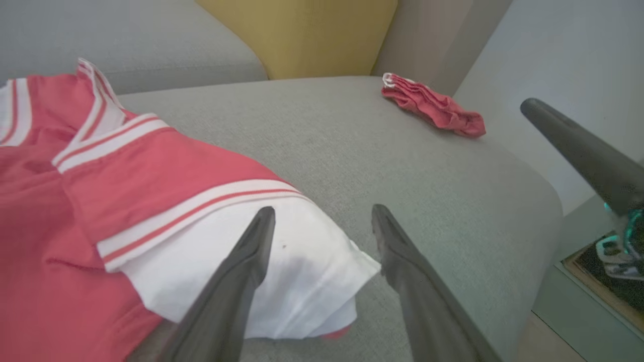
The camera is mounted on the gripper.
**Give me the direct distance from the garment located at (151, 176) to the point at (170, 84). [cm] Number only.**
40.8

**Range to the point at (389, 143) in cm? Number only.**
35.2

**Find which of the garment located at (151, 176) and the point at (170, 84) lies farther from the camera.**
point at (170, 84)

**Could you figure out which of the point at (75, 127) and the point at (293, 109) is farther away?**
point at (293, 109)

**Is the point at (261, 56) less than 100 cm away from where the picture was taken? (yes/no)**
yes

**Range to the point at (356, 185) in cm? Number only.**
27.1

